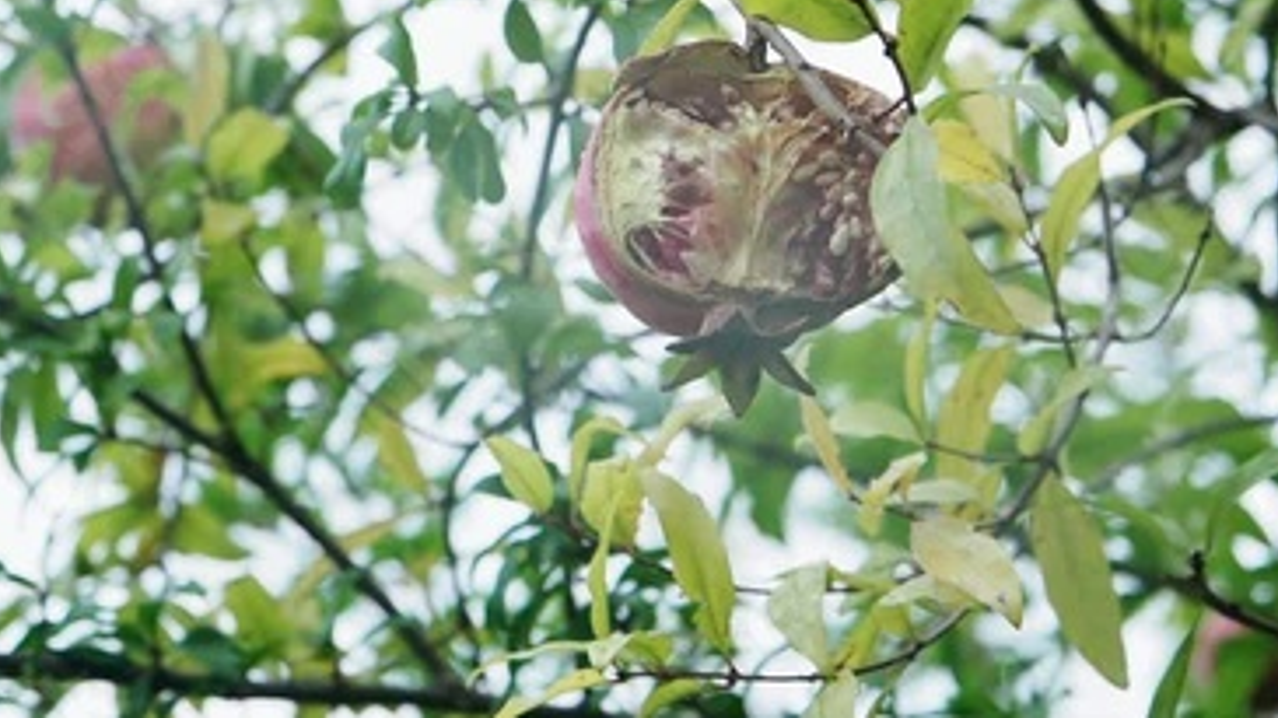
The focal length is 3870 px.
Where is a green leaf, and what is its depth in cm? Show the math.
Pixel: (933, 232)
Opposite edges: (891, 145), (996, 330)
Size in pixels = sqrt((996 - 891)^2 + (330 - 145)^2) = 213 px
Physical size ≈ 5.2 cm
Distance = focal length * physical size / size in pixels = 3870 * 5.2 / 213 = 94.5 cm
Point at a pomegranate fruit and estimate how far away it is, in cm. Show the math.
Pixel: (733, 204)
Opposite edges: (695, 43), (782, 380)
Size in pixels = sqrt((782 - 695)^2 + (380 - 43)^2) = 348 px
Physical size ≈ 9.0 cm
Distance = focal length * physical size / size in pixels = 3870 * 9.0 / 348 = 100.1 cm
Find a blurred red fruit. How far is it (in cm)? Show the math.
Pixel: (78, 127)
Opposite edges: (12, 138), (166, 103)
Size in pixels = sqrt((166 - 12)^2 + (138 - 103)^2) = 158 px
Physical size ≈ 6.4 cm
Distance = focal length * physical size / size in pixels = 3870 * 6.4 / 158 = 156.8 cm
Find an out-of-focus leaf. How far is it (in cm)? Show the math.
Pixel: (695, 555)
Opposite edges: (656, 471), (730, 649)
Size in pixels = sqrt((730 - 656)^2 + (649 - 471)^2) = 193 px
Physical size ≈ 5.5 cm
Distance = focal length * physical size / size in pixels = 3870 * 5.5 / 193 = 110.3 cm
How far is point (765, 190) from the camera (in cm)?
100.2
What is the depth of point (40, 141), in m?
1.54
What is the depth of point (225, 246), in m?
1.45
